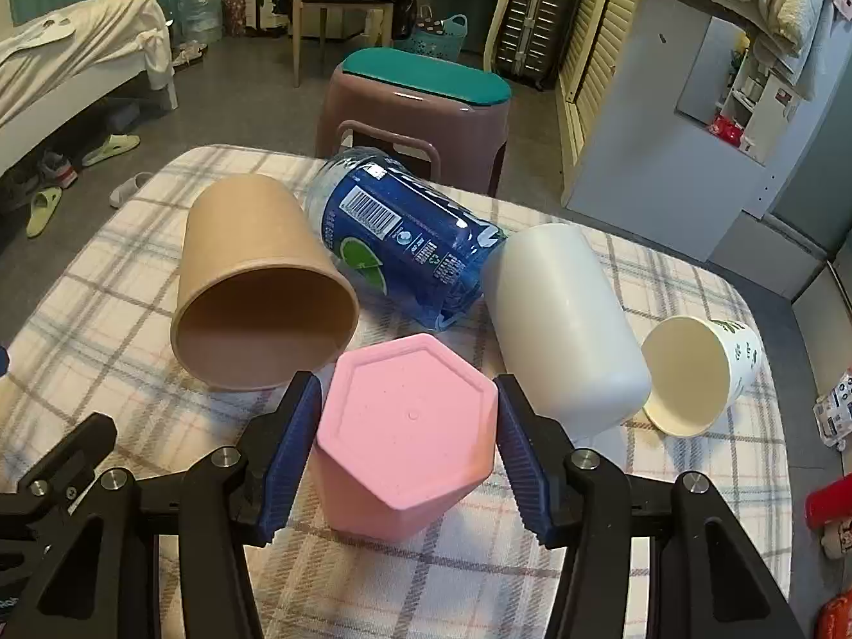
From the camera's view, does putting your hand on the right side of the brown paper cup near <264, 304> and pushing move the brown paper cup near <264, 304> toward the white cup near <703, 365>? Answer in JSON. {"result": "no"}
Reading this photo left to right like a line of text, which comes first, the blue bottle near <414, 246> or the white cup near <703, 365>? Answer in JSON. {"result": "the blue bottle"}
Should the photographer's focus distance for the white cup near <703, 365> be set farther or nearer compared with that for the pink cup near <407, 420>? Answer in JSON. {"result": "farther"}
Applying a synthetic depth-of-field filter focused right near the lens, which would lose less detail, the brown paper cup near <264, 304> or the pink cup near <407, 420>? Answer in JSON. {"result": "the pink cup"}
